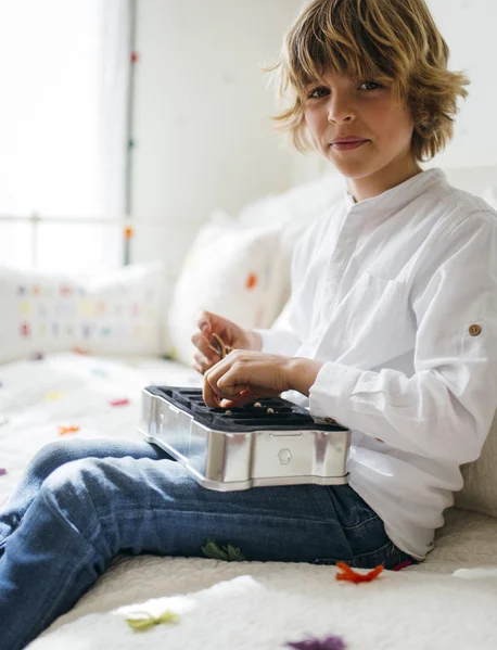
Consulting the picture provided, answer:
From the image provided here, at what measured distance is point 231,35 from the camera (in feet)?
7.96

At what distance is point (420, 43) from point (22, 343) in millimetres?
1349

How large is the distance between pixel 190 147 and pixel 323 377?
1831 millimetres

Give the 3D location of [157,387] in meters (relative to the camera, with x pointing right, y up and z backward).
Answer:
(-0.12, -0.08, -0.92)

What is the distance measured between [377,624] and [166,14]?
2.22 m

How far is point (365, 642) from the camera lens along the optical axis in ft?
1.92

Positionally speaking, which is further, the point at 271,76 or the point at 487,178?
the point at 487,178

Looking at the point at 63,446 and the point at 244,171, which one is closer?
the point at 63,446

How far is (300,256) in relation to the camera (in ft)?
3.71

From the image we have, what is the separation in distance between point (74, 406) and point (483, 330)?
92cm

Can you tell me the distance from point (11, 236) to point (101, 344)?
568 millimetres

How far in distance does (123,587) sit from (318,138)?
2.00ft

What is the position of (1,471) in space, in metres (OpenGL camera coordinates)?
(-0.37, -0.22, -1.04)

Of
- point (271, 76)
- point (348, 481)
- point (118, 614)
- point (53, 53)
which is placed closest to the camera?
point (118, 614)

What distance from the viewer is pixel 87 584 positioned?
2.28ft

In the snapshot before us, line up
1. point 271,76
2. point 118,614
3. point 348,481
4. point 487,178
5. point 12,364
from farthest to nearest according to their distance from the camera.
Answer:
point 12,364, point 487,178, point 271,76, point 348,481, point 118,614

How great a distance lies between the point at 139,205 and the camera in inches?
95.3

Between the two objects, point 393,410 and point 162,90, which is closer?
point 393,410

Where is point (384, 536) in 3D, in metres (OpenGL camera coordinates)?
(0.16, -0.25, -0.80)

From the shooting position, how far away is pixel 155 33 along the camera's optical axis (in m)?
2.35

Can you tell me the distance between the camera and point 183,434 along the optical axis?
31.0 inches

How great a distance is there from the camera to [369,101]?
866 mm

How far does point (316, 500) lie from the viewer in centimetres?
78
